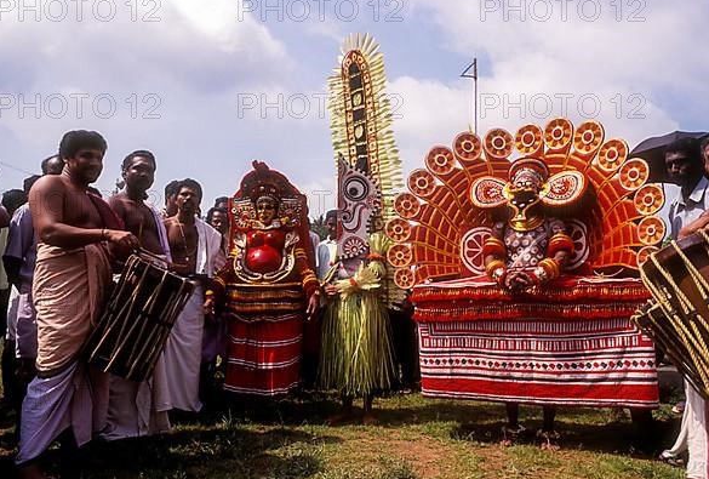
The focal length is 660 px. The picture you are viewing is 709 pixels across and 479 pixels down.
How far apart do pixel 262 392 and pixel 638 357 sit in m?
2.81

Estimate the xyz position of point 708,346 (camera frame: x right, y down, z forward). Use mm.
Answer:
(1463, 441, 2723)

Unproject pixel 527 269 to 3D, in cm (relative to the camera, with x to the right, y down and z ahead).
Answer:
(114, 20, 435)

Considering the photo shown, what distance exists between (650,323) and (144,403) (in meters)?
3.24

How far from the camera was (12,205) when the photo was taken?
5.66 meters

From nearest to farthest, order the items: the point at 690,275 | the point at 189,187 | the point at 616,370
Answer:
1. the point at 690,275
2. the point at 616,370
3. the point at 189,187

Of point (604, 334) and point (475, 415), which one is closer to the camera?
point (604, 334)

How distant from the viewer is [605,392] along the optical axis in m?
4.27

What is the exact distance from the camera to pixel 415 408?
5.92 meters

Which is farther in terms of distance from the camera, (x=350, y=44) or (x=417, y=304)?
(x=350, y=44)

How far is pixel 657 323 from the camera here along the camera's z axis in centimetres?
292

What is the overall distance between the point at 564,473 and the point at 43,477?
9.58ft

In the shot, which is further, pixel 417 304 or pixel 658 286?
pixel 417 304

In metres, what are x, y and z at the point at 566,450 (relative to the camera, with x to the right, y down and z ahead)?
(1.44, 1.43, 4.46)

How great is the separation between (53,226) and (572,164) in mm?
3278

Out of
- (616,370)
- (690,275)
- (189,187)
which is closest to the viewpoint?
(690,275)

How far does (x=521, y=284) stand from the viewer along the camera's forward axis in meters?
4.33

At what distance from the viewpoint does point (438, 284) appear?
4698 mm

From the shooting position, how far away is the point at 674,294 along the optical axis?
2.82m

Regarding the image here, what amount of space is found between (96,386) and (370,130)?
297 centimetres

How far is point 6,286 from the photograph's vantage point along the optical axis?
17.2ft

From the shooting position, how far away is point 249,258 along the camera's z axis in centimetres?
534

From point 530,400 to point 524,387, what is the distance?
0.31 ft
